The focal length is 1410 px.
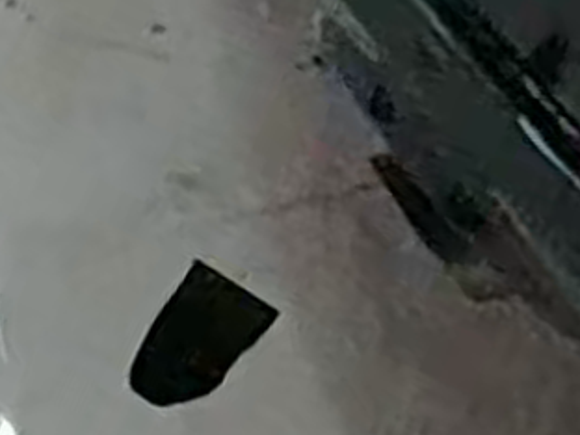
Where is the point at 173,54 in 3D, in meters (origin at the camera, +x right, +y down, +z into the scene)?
(-0.090, -0.126, 1.094)

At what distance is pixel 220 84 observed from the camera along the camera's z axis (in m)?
1.093

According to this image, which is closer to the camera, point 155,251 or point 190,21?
point 155,251

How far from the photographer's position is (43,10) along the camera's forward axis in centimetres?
108.4

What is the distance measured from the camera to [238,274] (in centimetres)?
95.3

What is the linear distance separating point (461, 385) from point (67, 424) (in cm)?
25.6

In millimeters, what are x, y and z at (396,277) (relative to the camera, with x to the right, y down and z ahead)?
(71, 41, 968)

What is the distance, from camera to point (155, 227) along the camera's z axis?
0.964m

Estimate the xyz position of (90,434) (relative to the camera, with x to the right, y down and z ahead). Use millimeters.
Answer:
(-122, 133, 863)

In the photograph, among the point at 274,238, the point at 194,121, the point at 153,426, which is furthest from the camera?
the point at 194,121

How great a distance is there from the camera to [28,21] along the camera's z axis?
1.077 metres

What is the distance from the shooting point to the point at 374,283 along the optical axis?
96.2cm

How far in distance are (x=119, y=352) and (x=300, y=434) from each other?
0.420 feet

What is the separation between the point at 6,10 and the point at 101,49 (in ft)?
0.261

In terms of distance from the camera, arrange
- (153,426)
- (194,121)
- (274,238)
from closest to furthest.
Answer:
(153,426) → (274,238) → (194,121)

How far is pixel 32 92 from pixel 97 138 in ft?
0.202

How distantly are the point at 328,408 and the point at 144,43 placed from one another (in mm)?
345

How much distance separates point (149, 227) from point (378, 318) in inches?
6.49

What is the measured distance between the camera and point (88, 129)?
107.3 cm

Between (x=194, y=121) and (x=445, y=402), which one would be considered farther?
(x=194, y=121)

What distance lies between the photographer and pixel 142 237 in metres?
0.964

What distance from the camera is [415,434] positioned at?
0.909 m
